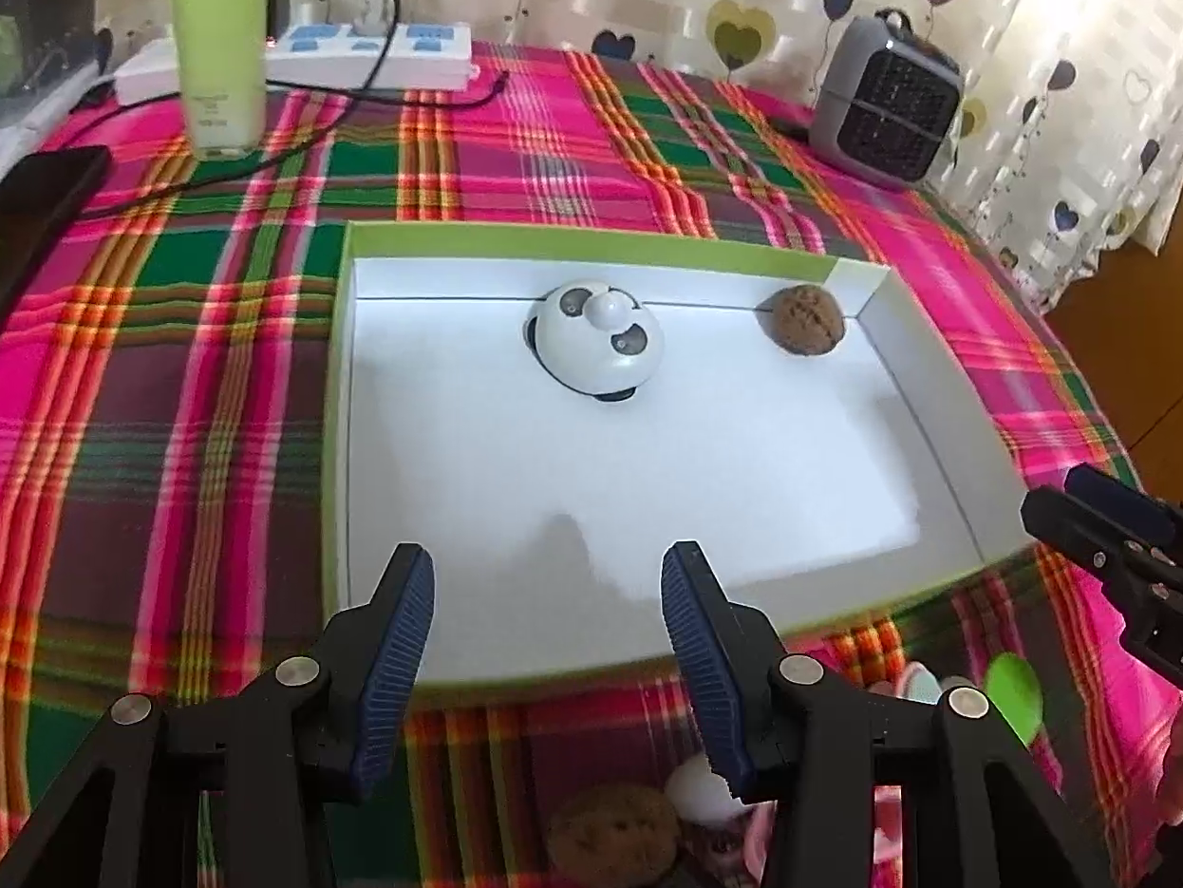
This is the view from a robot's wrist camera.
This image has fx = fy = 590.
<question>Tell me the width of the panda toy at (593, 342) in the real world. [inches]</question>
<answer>1.8 in</answer>
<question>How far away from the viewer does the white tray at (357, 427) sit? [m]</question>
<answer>0.173 m</answer>
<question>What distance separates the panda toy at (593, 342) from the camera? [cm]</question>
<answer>19.0 cm</answer>
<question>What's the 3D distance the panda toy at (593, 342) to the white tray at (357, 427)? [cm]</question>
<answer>8.0 cm</answer>
